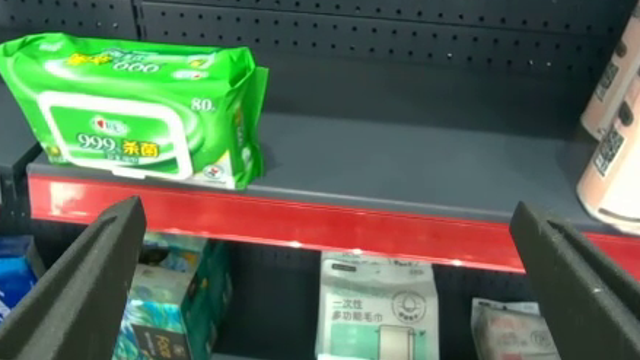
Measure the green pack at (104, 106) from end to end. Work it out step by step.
Physical size ≈ 17.1 cm
Endpoints: (18, 100), (257, 119)
Size in the image = sqrt((257 - 18)^2 + (119 - 100)^2) = 240 px
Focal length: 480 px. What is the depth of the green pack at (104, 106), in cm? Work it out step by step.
Depth = focal length * physical size / size in the image = 480 * 17.1 / 240 = 34.2 cm
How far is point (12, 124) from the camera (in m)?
0.43
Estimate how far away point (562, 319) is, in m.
0.11
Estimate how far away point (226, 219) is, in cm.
38.1
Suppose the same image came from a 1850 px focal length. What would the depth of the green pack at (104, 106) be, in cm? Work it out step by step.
Depth = focal length * physical size / size in the image = 1850 * 17.1 / 240 = 131.8 cm
